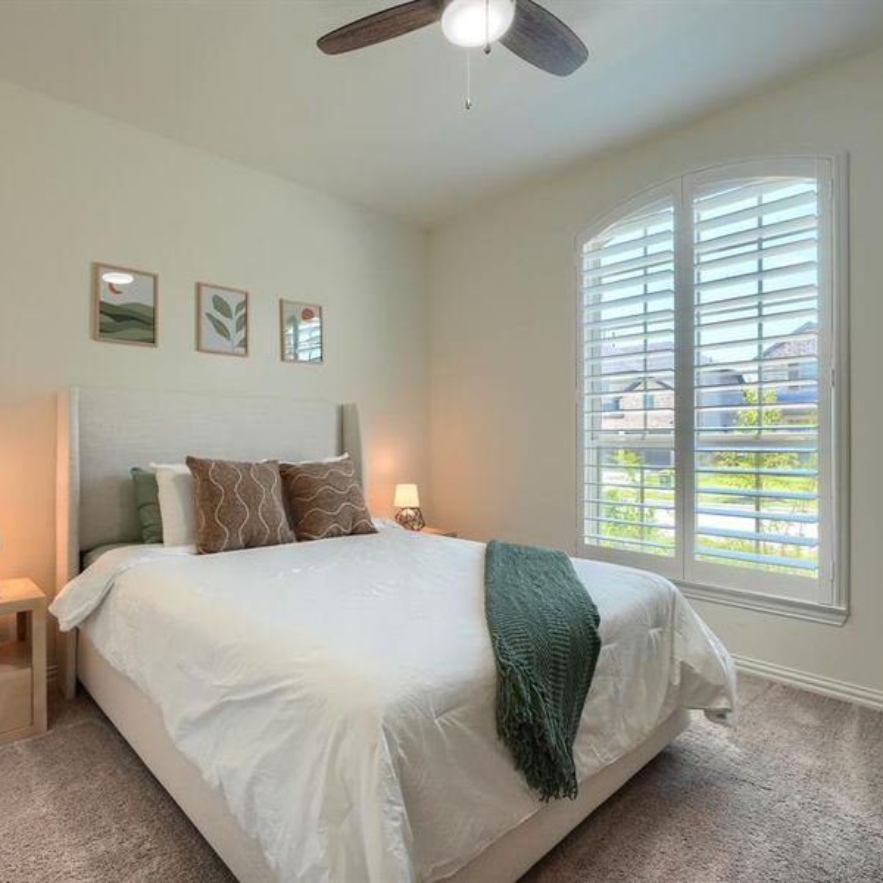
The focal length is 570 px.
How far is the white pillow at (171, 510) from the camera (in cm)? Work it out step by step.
Opposite edges: (170, 464), (183, 545)
Physical size ≈ 37.9 cm
Apparent size = √((183 - 170)² + (545 - 464)²) = 82 px
Depth = focal length · physical size / apparent size = 570 · 37.9 / 82 = 263.5 cm
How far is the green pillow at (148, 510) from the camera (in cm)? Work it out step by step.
Opposite edges: (143, 467), (150, 543)
Physical size ≈ 36.4 cm
Apparent size = √((150 - 143)² + (543 - 467)²) = 76 px
Depth = focal length · physical size / apparent size = 570 · 36.4 / 76 = 273.0 cm
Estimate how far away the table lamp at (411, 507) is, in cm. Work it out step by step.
Opposite edges: (402, 483), (413, 530)
Physical size ≈ 33.0 cm
Apparent size = √((413 - 402)² + (530 - 483)²) = 48 px
Depth = focal length · physical size / apparent size = 570 · 33.0 / 48 = 391.9 cm
